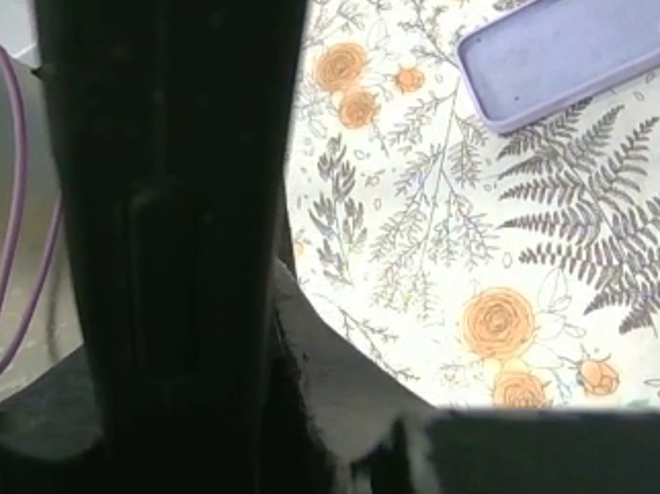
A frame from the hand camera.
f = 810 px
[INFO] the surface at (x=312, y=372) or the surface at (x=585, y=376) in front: The surface at (x=312, y=372).
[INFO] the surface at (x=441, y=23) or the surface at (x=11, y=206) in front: The surface at (x=441, y=23).
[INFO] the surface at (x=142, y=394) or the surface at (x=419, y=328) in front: The surface at (x=142, y=394).
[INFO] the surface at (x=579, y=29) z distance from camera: 488 millimeters.
